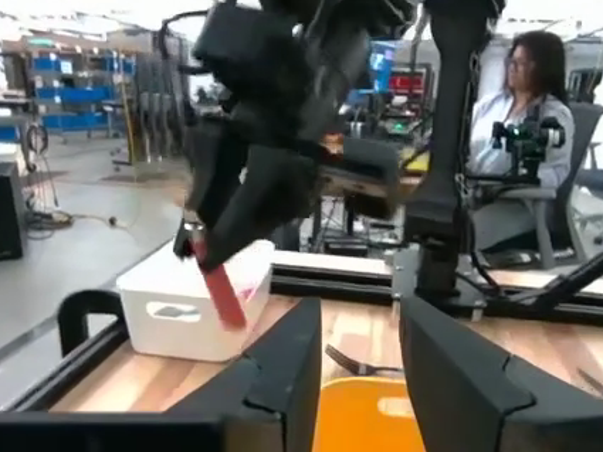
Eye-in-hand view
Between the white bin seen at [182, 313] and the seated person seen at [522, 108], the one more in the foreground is the white bin.
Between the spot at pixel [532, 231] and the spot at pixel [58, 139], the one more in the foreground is the spot at pixel [532, 231].
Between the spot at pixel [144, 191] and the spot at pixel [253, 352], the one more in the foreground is the spot at pixel [253, 352].
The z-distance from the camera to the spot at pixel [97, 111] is 5.10 m.
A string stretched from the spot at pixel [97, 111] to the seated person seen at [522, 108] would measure 4.62 m.
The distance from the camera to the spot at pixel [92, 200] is 4.58 m.
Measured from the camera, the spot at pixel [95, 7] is 4.63 m away.
